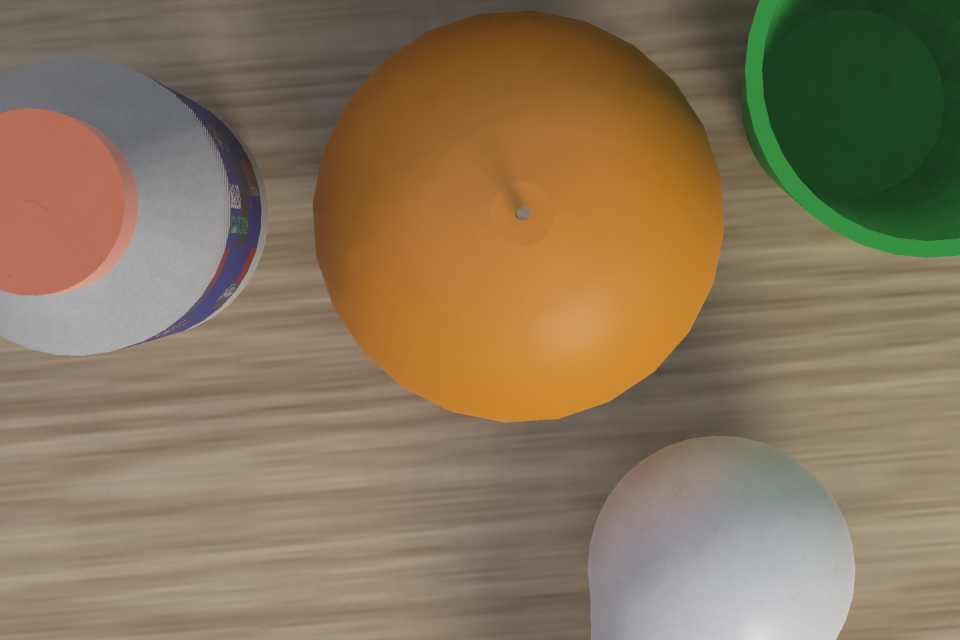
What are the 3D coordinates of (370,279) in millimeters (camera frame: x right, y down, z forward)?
(-20, -8, 375)

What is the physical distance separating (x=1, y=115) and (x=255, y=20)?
0.120 metres

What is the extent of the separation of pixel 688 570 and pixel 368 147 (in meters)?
0.101

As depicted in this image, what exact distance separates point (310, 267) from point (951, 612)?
0.158 m

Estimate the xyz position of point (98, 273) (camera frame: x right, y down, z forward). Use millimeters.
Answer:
(-62, -8, 330)

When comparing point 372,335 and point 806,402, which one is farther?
point 806,402

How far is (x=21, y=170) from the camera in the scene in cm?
32.4

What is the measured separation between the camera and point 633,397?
439 mm

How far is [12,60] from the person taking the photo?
1.431 ft

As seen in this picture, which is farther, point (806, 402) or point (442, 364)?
point (806, 402)

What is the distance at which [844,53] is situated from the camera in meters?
0.433

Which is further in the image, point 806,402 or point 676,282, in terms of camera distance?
point 806,402

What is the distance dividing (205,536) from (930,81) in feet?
0.605

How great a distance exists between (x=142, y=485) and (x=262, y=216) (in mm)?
65

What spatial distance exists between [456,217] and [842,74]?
112 mm

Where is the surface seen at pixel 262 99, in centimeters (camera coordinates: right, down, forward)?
(-4.7, -4.8, 43.7)

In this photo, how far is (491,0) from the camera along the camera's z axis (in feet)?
1.431

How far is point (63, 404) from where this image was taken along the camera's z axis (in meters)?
0.439

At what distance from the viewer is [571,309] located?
14.47 inches

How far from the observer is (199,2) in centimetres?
43.6

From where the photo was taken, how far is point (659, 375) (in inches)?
17.28
